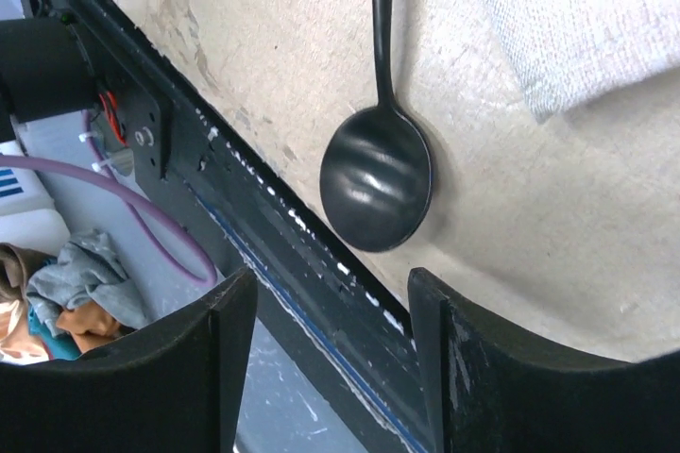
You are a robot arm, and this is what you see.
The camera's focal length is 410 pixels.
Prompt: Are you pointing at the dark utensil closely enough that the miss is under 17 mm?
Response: No

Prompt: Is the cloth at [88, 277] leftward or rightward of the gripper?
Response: Left

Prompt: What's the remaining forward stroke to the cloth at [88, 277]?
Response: 176 mm

